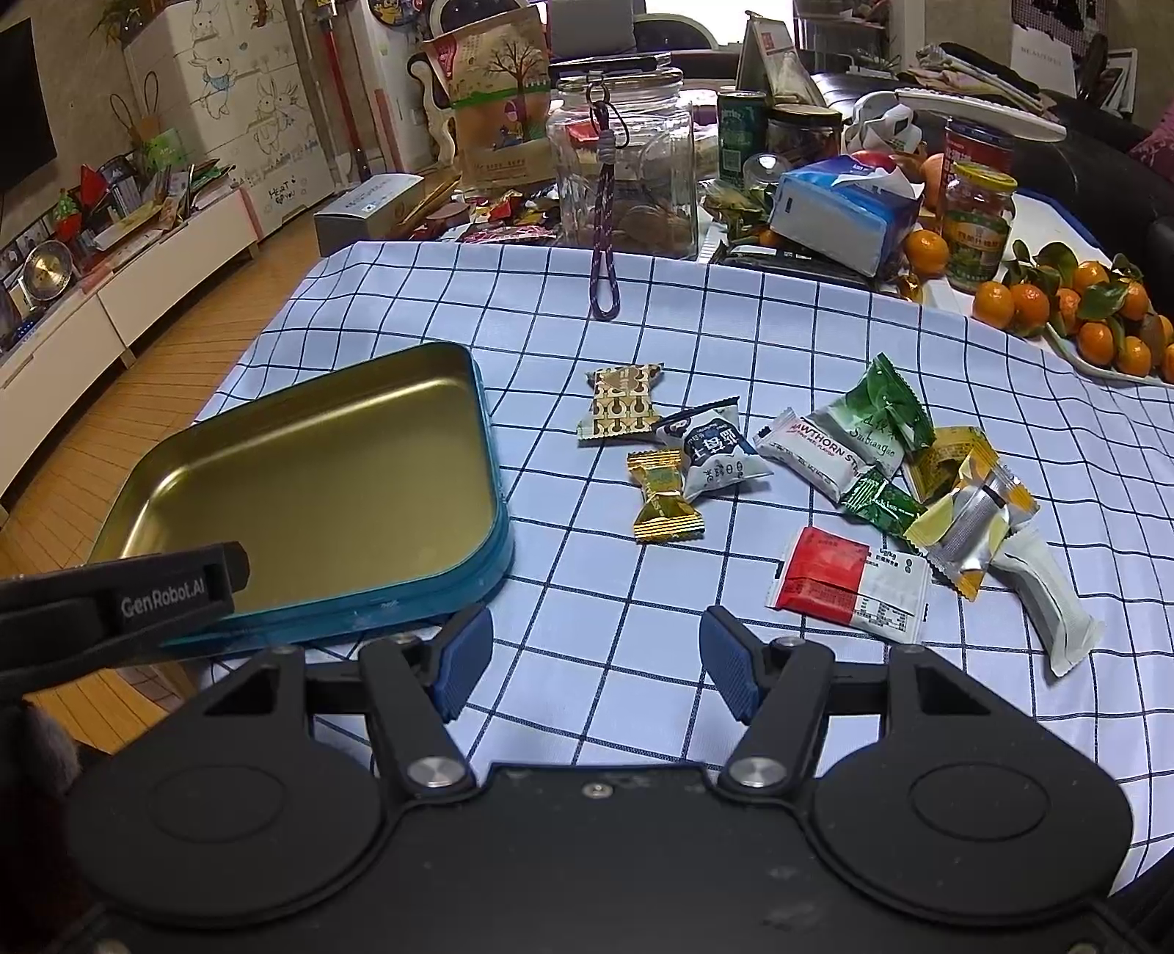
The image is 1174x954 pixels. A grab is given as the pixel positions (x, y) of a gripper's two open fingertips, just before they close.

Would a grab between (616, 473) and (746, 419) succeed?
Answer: Yes

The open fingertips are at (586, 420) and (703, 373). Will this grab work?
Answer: No

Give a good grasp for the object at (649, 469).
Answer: [[611, 467], [745, 418]]

